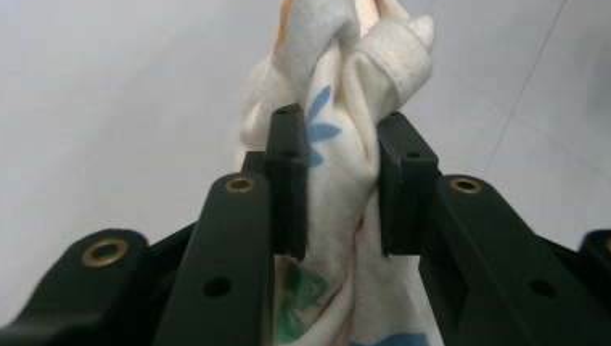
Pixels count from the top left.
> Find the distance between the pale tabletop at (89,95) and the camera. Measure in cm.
18.5 cm.
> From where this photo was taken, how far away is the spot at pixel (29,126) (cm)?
17.3 cm.
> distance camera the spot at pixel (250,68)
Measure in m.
0.211 m.
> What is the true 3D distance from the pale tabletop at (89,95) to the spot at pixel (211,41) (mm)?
76 mm.
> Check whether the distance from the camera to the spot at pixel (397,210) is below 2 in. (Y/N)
N.
